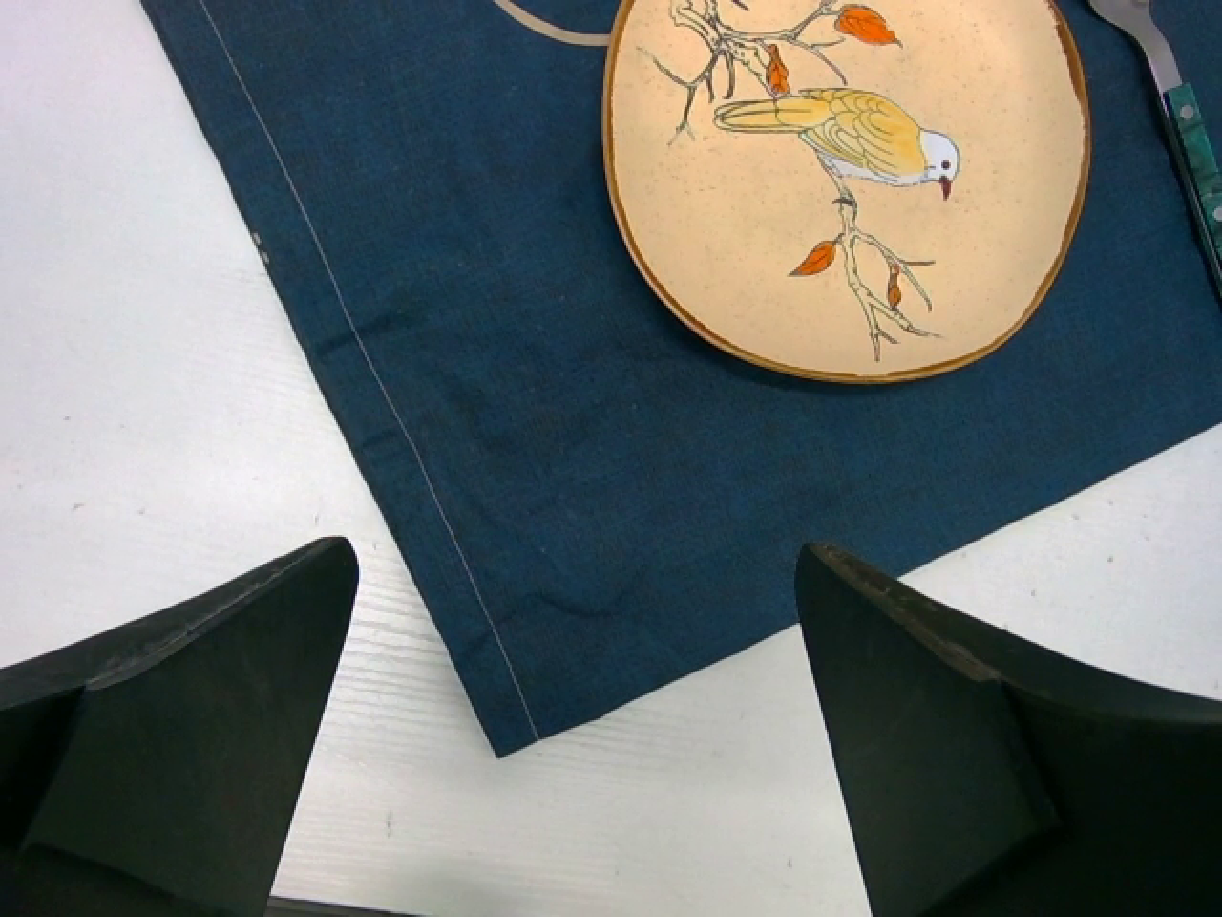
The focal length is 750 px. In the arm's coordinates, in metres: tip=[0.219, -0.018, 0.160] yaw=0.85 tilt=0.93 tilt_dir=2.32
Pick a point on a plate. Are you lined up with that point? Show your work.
Plate: pixel (846, 182)
Going straight down, the gripper lands at: (540, 527)
Error right in the image: about 0.122 m
Error up in the image: about 0.141 m
Image right, in the arm's axes = (cos(yaw), sin(yaw)) = (cos(0.85), sin(0.85)) = (0.660, 0.751)
Image up, in the arm's axes = (-sin(yaw), cos(yaw)) = (-0.751, 0.660)
Move = error right * image right + error up * image up = 0.122 * (0.660, 0.751) + 0.141 * (-0.751, 0.660) = (-0.025, 0.185) m
Target = tip + move = (0.219, -0.018) + (-0.025, 0.185) = (0.194, 0.167) m
Length of the move = sqrt((-0.025)^2 + 0.185^2) = 0.187 m
Lined up (within 0.02 m)? 0.187 >= 0.02, so no
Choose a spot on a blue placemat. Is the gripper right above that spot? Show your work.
Blue placemat: pixel (600, 488)
Going straight down, the gripper lands at: (540, 527)
Error right in the image: about 0.024 m
Error up in the image: about 0.015 m
Image right, in the arm's axes = (cos(yaw), sin(yaw)) = (cos(0.85), sin(0.85)) = (0.660, 0.751)
Image up, in the arm's axes = (-sin(yaw), cos(yaw)) = (-0.751, 0.660)
Move = error right * image right + error up * image up = 0.024 * (0.660, 0.751) + 0.015 * (-0.751, 0.660) = (0.005, 0.028) m
Target = tip + move = (0.219, -0.018) + (0.005, 0.028) = (0.224, 0.010) m
Length of the move = sqrt(0.005^2 + 0.028^2) = 0.028 m
Lined up (within 0.02 m)? 0.028 >= 0.02, so no
